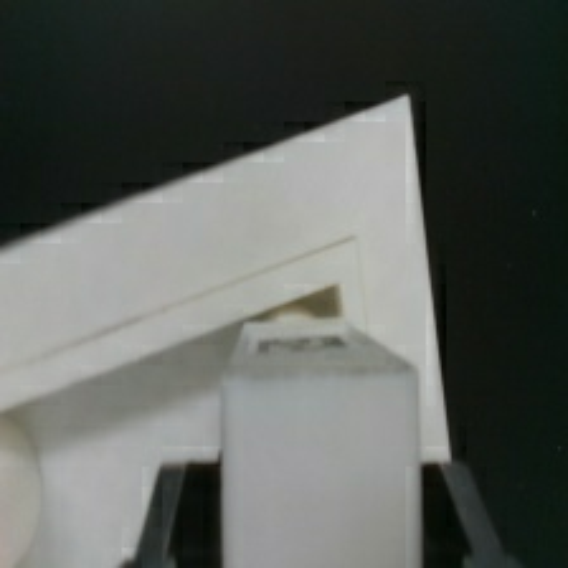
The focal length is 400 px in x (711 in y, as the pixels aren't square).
The distance from the camera to point (224, 148) is 15 centimetres.
The distance between the lens and point (541, 493) is 15 centimetres.
Point (224, 191) appears at a camera distance of 12 centimetres.
The direct distance between point (224, 148) and point (105, 74) works out to 5 centimetres.
Point (34, 417) sits 15 centimetres from the camera.
